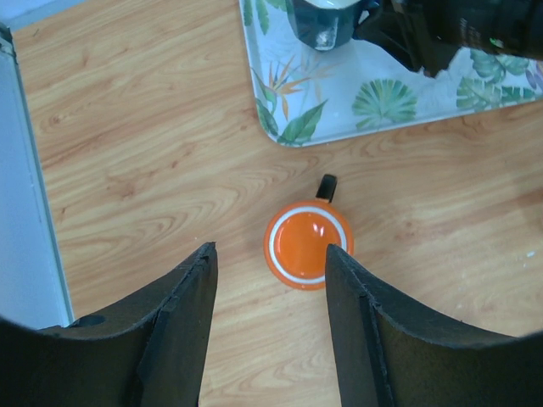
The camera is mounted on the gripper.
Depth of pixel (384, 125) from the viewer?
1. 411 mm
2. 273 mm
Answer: 1. 411 mm
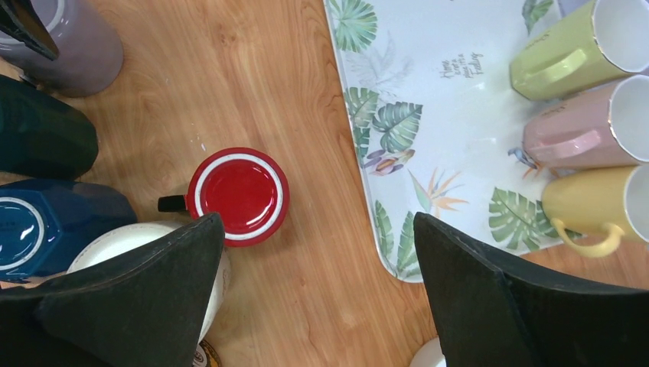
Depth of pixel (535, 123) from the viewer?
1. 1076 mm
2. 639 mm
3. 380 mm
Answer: 3. 380 mm
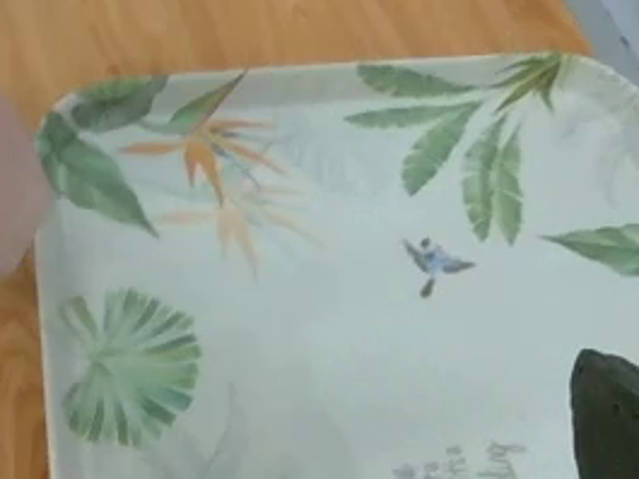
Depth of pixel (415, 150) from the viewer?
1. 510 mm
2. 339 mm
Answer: 1. 510 mm
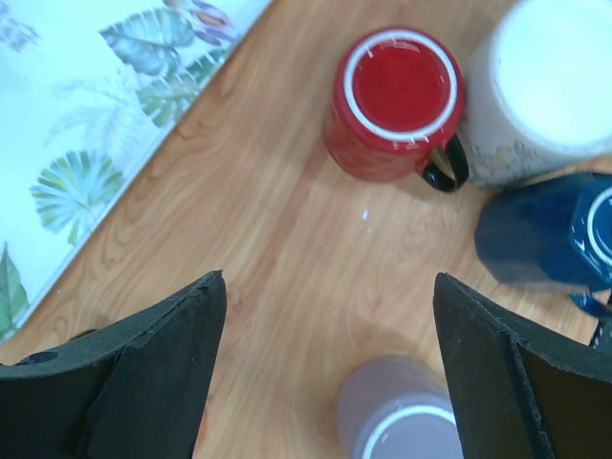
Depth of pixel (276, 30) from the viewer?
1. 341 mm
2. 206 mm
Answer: 1. 341 mm
